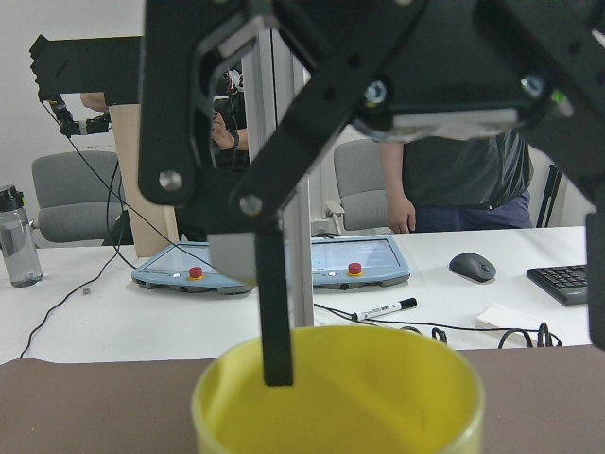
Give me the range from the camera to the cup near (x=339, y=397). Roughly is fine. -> Estimated at 14 centimeters.
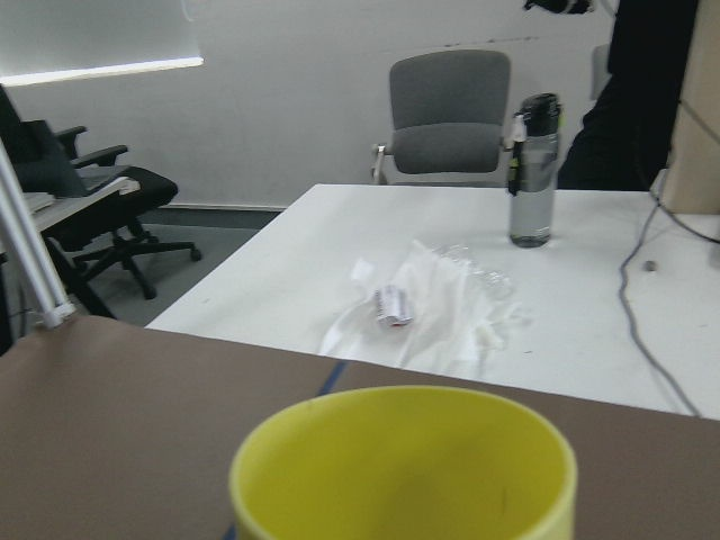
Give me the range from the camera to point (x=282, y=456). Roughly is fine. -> Estimated at 12 centimeters.
